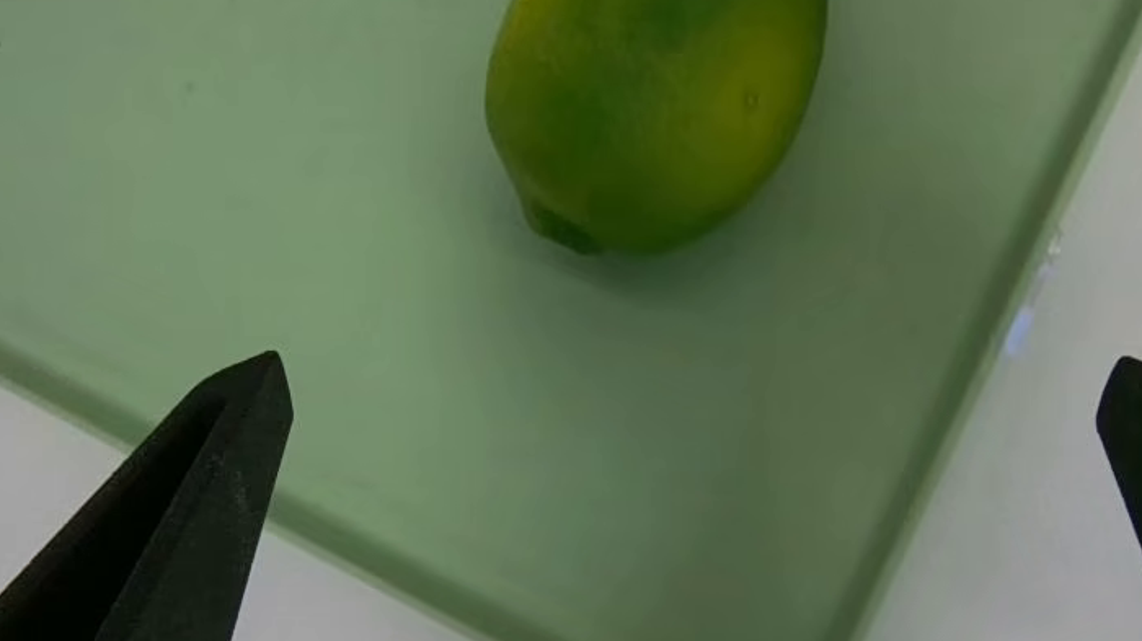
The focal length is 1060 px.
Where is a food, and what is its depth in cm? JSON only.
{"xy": [659, 43], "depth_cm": 19.3}
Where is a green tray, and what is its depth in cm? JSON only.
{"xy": [87, 116], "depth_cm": 29.7}
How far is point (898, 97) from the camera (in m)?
0.243
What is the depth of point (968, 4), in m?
0.239
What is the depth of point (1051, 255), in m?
0.236
